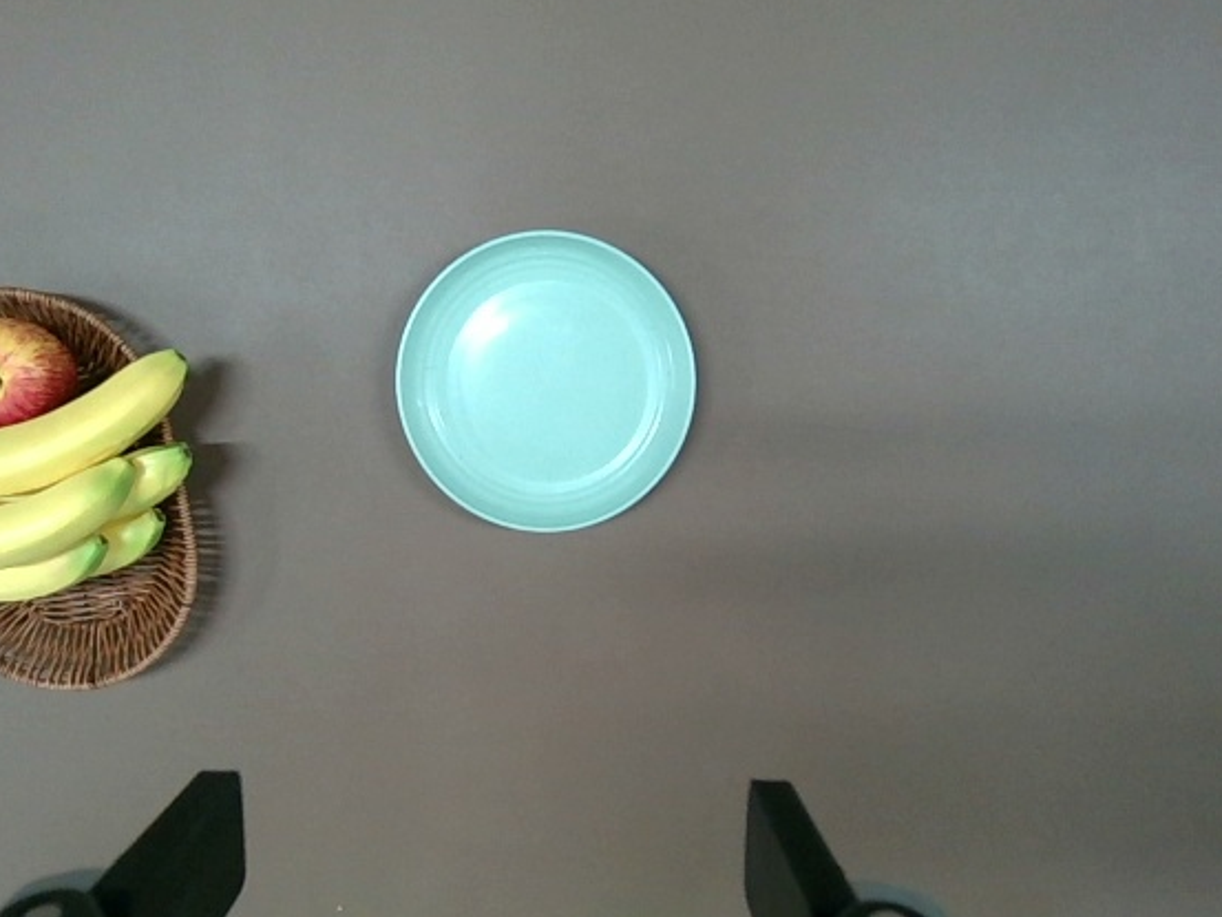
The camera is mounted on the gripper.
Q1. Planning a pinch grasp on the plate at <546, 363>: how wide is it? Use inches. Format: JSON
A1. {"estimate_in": 7.9}

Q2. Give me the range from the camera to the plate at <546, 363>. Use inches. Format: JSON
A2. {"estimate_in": 22.9}

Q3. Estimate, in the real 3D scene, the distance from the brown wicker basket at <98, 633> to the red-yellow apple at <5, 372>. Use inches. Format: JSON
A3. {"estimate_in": 7.9}

